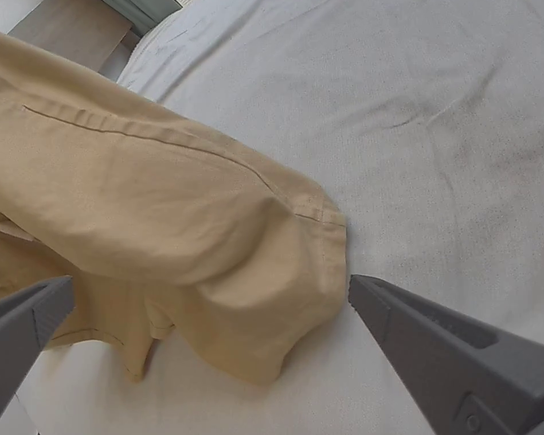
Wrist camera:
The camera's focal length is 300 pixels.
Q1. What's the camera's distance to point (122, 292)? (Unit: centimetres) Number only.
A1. 31.9

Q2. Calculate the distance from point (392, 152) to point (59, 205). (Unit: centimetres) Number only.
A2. 27.0

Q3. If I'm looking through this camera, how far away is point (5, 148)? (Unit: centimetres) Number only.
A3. 14.3

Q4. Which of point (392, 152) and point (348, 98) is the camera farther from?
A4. point (348, 98)

